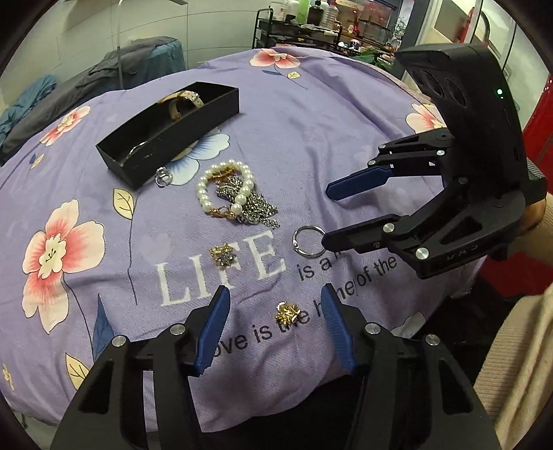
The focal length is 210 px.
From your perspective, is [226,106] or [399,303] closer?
[399,303]

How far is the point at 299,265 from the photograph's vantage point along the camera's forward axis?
0.16m

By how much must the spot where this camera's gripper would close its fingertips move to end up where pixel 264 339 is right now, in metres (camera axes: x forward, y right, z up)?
(0.002, -0.008, -0.038)

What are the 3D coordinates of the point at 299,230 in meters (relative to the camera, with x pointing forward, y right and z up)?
(0.179, 0.020, 0.003)

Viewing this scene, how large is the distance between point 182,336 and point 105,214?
18.9 cm

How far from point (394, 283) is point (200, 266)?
16.0 centimetres

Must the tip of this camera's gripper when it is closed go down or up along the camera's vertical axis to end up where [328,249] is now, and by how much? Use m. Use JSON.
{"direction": "up", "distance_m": 0.024}

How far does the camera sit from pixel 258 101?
299 mm

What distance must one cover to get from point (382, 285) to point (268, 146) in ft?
0.63

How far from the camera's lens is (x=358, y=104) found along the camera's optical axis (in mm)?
294

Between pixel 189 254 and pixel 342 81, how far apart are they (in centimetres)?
39.4

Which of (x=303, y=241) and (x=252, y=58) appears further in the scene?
(x=252, y=58)

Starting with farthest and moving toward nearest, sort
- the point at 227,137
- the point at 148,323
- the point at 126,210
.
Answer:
the point at 227,137 → the point at 126,210 → the point at 148,323

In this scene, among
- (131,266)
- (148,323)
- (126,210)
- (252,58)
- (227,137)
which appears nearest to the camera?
(148,323)

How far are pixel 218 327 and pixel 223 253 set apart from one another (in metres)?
0.08

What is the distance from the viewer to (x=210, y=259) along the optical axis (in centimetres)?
15.9

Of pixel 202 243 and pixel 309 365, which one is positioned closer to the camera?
pixel 309 365

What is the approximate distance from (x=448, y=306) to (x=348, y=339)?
183 millimetres

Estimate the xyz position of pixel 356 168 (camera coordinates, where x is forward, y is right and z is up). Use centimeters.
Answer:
(21.6, 8.9, 7.2)

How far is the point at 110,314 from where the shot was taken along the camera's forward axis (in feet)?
0.39

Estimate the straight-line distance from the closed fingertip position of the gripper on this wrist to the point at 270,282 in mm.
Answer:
25

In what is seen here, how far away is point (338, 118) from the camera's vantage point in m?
0.28

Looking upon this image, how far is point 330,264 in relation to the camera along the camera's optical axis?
0.16 meters

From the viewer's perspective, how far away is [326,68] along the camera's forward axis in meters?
0.34

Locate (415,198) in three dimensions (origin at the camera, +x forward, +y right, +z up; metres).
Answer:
(0.203, 0.159, 0.039)

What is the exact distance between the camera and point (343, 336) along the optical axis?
72 millimetres

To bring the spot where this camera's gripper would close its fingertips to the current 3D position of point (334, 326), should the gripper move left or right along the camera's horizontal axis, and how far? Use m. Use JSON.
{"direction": "right", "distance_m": 0.026}
